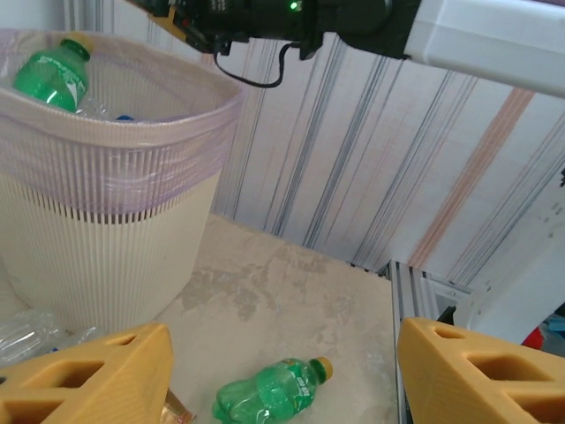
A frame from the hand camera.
<question>Turning the camera which way, left or right, would fail to move the bin seen at 107,199 toward the centre of the frame?</question>
<answer>right</answer>
<question>With pixel x increasing to the right, is the bin seen at 107,199's x-coordinate minus the image centre's x negative or positive?</question>
<answer>negative</answer>
